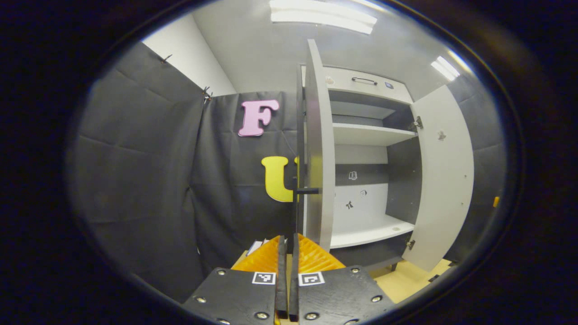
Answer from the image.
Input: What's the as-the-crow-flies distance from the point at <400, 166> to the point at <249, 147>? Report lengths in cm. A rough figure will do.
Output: ~86 cm
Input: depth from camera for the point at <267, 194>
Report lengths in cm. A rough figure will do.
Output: ~83 cm
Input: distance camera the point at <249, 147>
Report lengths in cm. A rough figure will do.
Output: ~84 cm
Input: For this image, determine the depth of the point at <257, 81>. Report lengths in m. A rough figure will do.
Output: ~1.86 m
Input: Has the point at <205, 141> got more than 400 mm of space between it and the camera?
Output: Yes
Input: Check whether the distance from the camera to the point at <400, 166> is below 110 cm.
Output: Yes
